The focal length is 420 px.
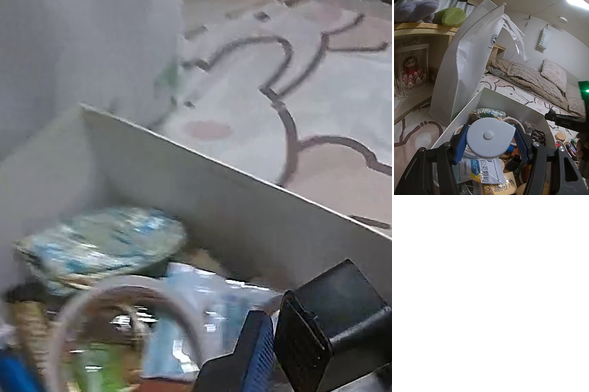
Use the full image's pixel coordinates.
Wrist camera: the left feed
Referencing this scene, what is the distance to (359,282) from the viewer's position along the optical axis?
0.105 metres

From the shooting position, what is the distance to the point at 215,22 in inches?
23.18

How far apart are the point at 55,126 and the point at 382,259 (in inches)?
8.75

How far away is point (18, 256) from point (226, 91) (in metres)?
0.299

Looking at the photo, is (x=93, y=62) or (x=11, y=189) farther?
(x=93, y=62)

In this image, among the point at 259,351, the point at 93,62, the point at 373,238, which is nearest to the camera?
the point at 259,351

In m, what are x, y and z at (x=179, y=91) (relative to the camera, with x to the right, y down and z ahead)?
(-0.022, -0.117, 0.474)

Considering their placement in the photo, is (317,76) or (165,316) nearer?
(165,316)

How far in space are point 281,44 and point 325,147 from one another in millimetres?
211

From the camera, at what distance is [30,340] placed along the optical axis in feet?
0.722

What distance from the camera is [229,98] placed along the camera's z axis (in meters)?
0.470

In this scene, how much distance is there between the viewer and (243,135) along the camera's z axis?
42.6 centimetres

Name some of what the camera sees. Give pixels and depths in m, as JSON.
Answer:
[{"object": "small black cube-shaped plug", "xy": [334, 339], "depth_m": 0.094}]

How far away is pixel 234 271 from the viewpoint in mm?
286

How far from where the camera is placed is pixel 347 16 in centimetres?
57.7

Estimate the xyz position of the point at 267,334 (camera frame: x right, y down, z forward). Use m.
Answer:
(0.018, 0.036, 0.107)

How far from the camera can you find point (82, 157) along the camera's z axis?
31.0 centimetres

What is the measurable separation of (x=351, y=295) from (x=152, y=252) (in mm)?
159
